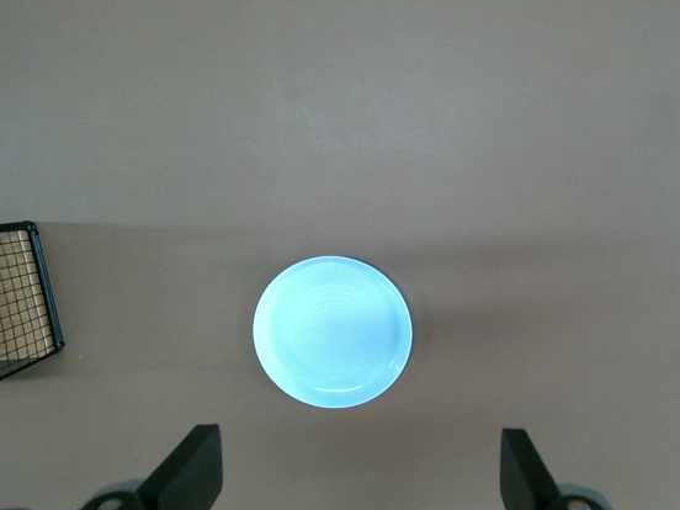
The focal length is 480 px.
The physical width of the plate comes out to 18.8 cm.
